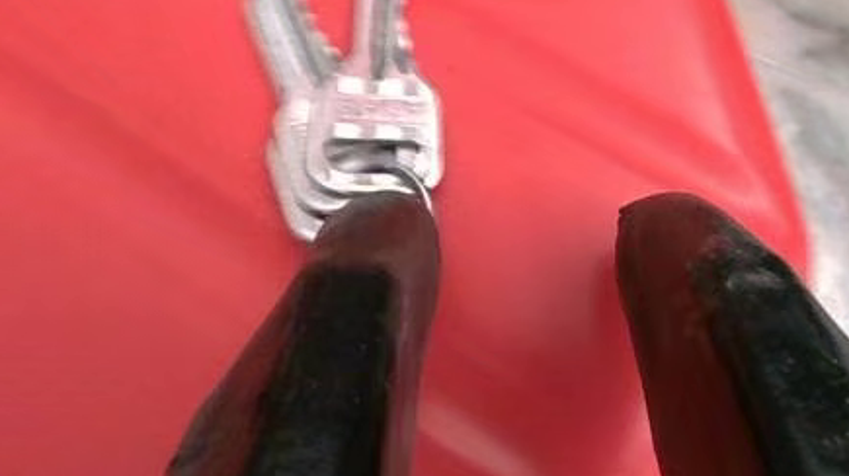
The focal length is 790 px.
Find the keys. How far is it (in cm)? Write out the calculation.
Position in the image: (346, 116)
Edge pixels: (278, 102), (419, 71)
Size in the image = √((419 − 278)² + (102 − 71)²) = 144 px
Actual size ≈ 2.3 cm
Distance = focal length × actual size / size in the image = 790 × 2.3 / 144 = 12.6 cm
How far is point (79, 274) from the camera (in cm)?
11.2
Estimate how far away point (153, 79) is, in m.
0.134
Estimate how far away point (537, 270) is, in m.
0.117
